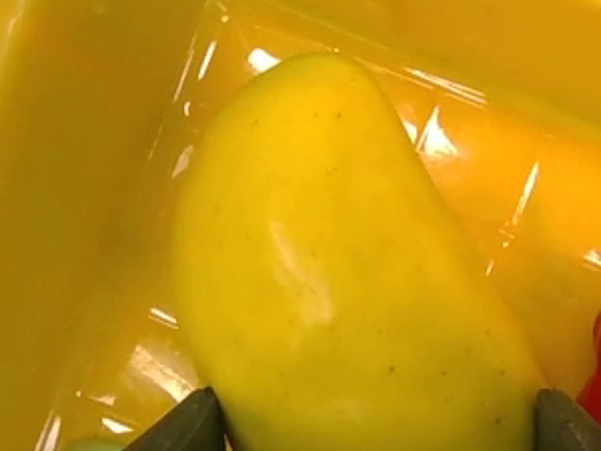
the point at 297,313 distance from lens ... 12.5 centimetres
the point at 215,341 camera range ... 13.5 centimetres
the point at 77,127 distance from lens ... 16.9 centimetres
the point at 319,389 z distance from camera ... 12.6 centimetres
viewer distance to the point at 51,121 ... 16.0 centimetres
